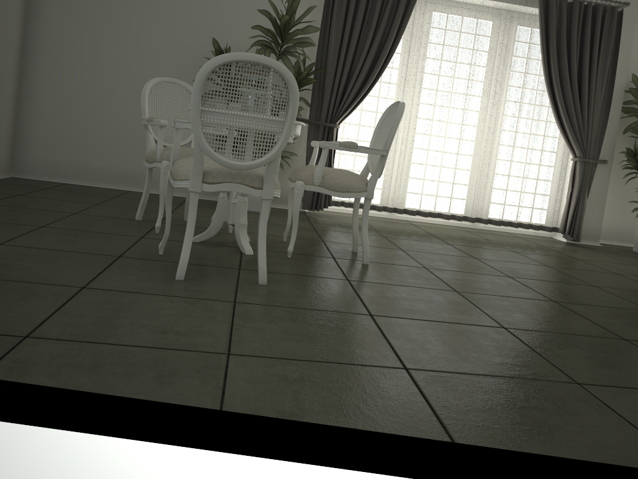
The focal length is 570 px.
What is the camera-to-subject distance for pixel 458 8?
5824mm

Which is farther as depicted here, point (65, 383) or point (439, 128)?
point (439, 128)

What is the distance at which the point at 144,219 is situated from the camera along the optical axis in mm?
4176

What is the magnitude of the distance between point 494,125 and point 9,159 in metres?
5.04

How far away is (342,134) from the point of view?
591 cm

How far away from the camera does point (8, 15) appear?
5069 mm

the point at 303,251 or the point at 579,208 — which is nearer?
the point at 303,251

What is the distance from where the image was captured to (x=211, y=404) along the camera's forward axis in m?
1.51

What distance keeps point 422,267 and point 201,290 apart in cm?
171

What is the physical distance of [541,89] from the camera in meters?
6.03

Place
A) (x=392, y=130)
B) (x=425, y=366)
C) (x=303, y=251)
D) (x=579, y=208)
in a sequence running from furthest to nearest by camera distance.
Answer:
1. (x=579, y=208)
2. (x=303, y=251)
3. (x=392, y=130)
4. (x=425, y=366)

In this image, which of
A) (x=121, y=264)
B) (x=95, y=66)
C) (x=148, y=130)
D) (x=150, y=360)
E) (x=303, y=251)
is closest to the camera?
(x=150, y=360)

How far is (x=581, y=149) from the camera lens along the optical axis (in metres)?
5.96

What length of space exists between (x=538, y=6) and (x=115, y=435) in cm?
588

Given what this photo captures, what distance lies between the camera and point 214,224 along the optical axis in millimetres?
3580

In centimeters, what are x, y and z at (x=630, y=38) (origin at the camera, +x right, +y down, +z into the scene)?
(348, -223, 614)

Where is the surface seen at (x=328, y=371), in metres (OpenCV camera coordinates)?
(0.03, 0.41, 1.82)

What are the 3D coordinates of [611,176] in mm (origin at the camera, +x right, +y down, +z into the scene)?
(3489, -750, 6708)

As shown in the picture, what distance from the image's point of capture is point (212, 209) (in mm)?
5196

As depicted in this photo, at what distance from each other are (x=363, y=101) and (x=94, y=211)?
2978 millimetres

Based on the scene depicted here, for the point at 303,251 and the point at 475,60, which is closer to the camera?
the point at 303,251

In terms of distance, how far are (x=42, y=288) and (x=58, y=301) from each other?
0.59 ft

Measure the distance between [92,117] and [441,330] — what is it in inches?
181
